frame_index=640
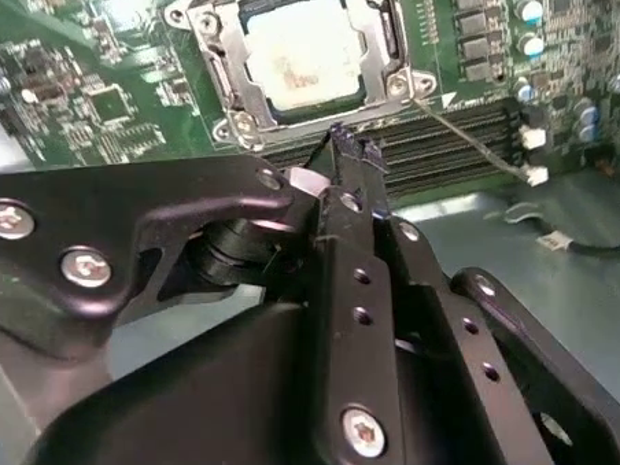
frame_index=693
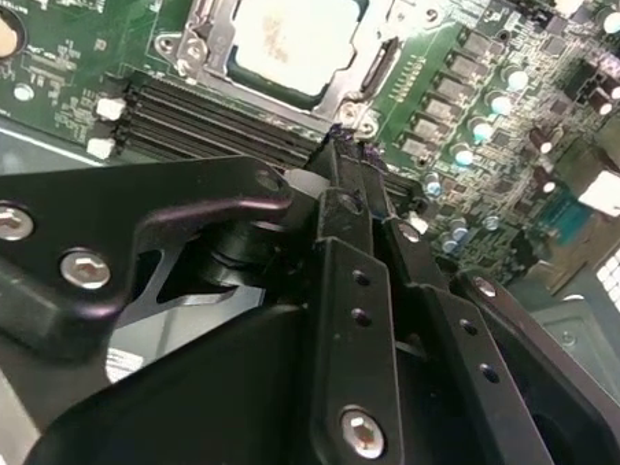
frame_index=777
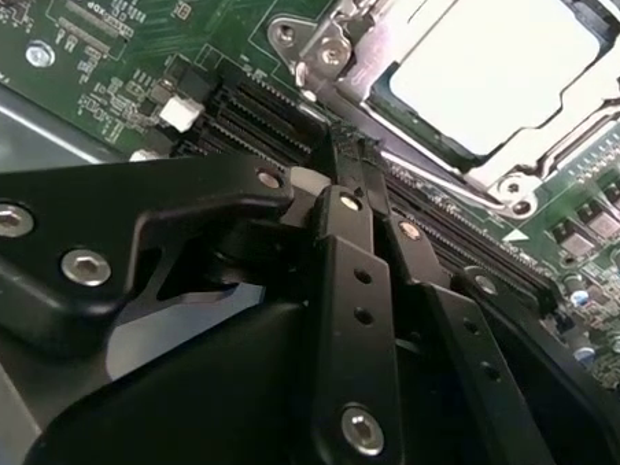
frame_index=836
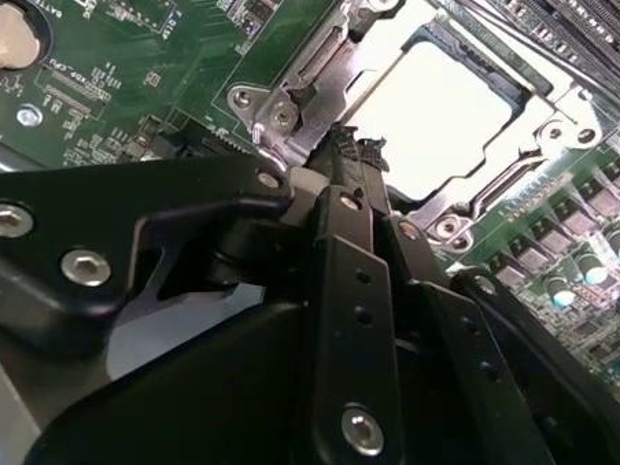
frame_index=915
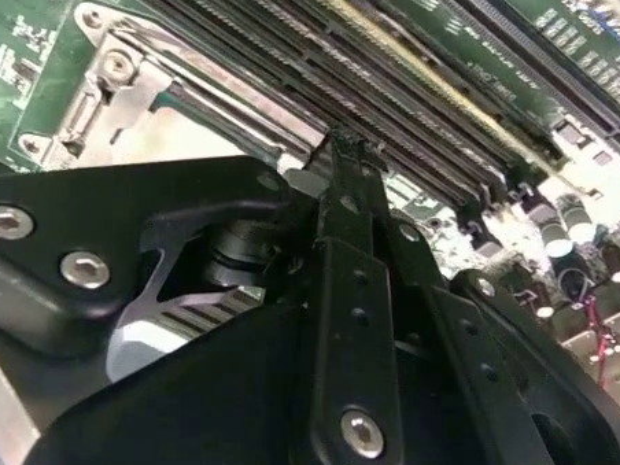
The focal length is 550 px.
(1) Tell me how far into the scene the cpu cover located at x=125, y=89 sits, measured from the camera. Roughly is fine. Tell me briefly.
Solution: 16 centimeters or so.
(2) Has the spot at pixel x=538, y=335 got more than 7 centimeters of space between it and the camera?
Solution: yes
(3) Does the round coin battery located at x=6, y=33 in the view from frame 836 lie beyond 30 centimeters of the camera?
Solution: no
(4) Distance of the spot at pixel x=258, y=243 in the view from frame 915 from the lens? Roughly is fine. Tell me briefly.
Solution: Its depth is about 11 centimeters.
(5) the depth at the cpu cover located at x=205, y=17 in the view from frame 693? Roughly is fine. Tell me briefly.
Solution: It's 21 centimeters away.
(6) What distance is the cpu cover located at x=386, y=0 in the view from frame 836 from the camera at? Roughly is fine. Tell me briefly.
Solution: Depth: 14 centimeters.
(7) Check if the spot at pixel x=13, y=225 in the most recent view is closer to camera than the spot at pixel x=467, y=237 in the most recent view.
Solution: yes
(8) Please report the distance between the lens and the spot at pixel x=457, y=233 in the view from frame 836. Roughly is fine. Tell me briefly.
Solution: It's 19 centimeters away.
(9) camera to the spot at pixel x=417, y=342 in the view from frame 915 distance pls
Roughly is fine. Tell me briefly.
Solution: Close to 10 centimeters.
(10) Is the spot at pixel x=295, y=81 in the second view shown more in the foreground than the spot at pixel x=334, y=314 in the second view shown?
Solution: no
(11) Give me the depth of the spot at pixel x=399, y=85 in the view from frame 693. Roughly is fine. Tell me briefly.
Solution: The spot at pixel x=399, y=85 in the view from frame 693 sits about 23 centimeters away.
